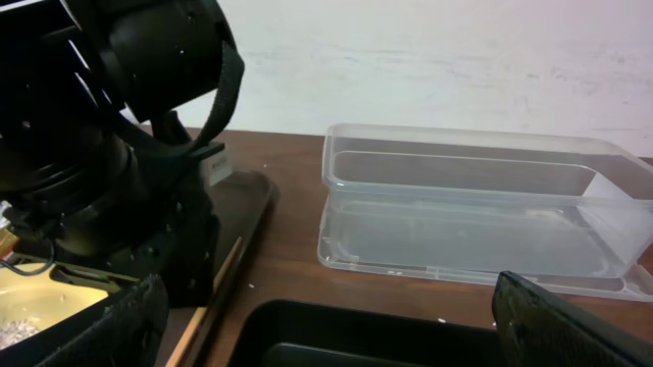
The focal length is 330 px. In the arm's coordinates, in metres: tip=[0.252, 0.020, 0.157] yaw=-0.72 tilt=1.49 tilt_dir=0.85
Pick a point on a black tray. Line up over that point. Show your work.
Black tray: pixel (296, 334)
Spot straight below the gripper: below the picture
Gap right in the picture ≈ -0.021 m
Gap up in the picture ≈ 0.098 m
Picture right, in the arm's axes = (cos(yaw), sin(yaw)) = (cos(-0.72), sin(-0.72)) = (0.752, -0.659)
Picture up, in the arm's axes = (-sin(yaw), cos(yaw)) = (0.659, 0.752)
Move = gap right × picture right + gap up × picture up = -0.021 × (0.752, -0.659) + 0.098 × (0.659, 0.752) = (0.049, 0.088) m
Goal = tip + move = (0.252, 0.020) + (0.049, 0.088) = (0.301, 0.108) m
Distance to move = √(0.049² + 0.088²) = 0.101 m
Lined up already (within 0.02 m)? 0.101 ≥ 0.02, so no
